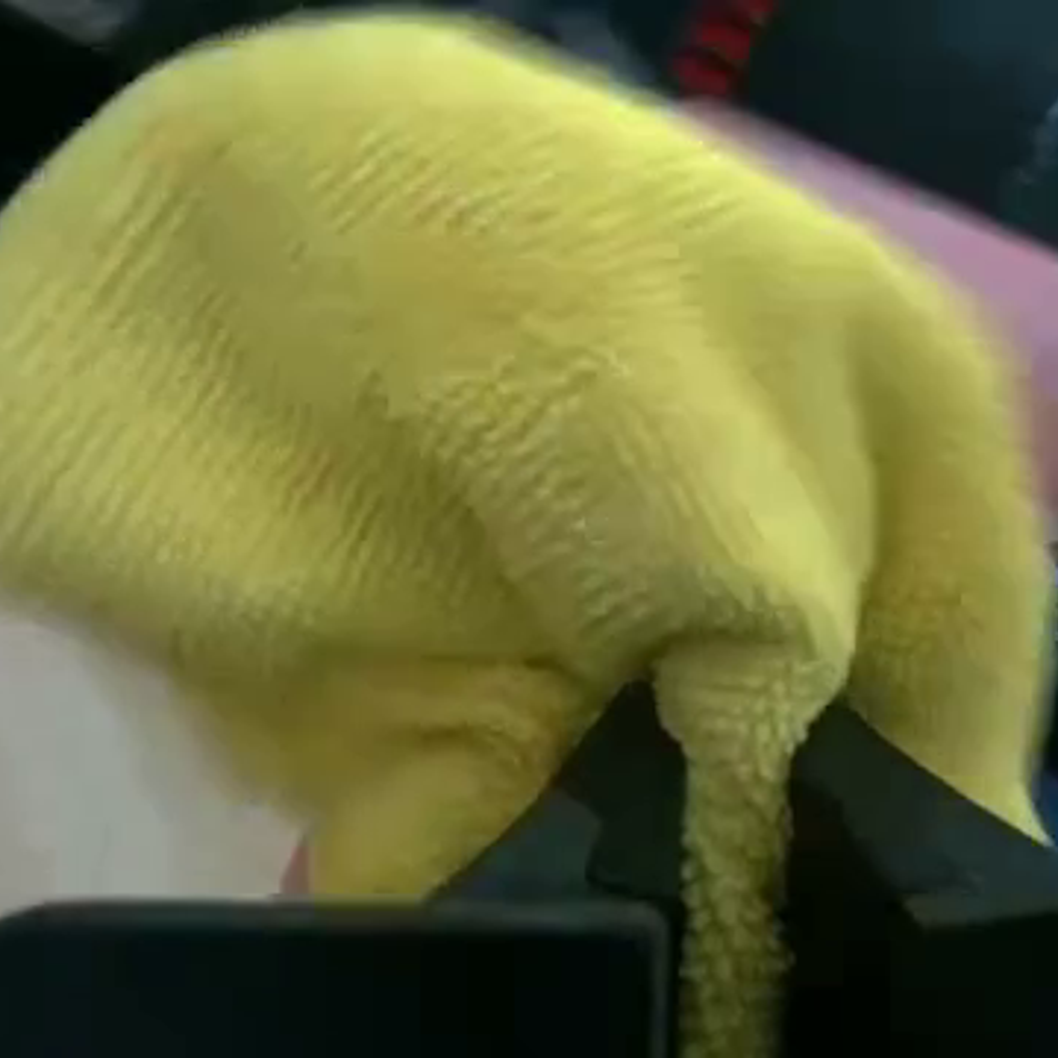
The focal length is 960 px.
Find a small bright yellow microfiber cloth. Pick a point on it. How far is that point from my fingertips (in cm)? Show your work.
Where the fingertips would meet: pixel (705, 697), depth ≈ 10.9 cm
Small bright yellow microfiber cloth: pixel (427, 401), depth ≈ 8.7 cm
Ahead = object depth − fingertip depth = 8.7 − 10.9 = -2.2 cm
Right of the fingertips ≈ -2.7 cm
Down from the fingertips ≈ -3.1 cm
Total distance = √(ahead² + right² + down²) = √((-2.2)² + (-2.7)² + (-3.1)²) = 4.7 cm
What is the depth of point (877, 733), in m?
0.085
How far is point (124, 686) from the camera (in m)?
0.522
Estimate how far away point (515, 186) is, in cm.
8.7
